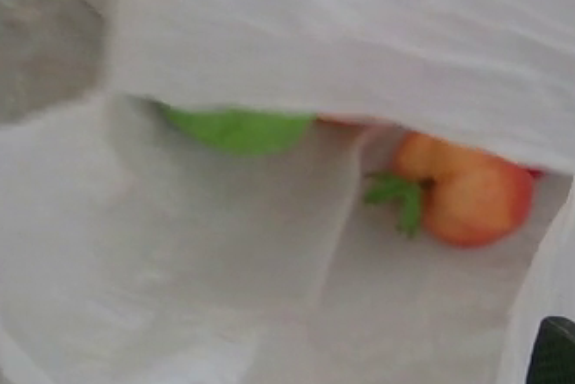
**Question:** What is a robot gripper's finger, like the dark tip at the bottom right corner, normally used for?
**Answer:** It is used for grasping and holding objects.

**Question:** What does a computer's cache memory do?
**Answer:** It keeps frequently used data close at hand so it can be accessed faster.

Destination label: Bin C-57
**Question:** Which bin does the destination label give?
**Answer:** The label gives bin C-57.

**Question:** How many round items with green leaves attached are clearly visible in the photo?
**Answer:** Just one

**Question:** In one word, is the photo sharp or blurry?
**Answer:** Blurry

**Question:** Left of the end effector or right of it, where's the spot near (x=469, y=195)?
**Answer:** Right.

**Question:** How far forward must the end effector still travel before its fingertips draw even with the spot near (x=469, y=195)? Roughly is fine.
**Answer:** 16 cm.

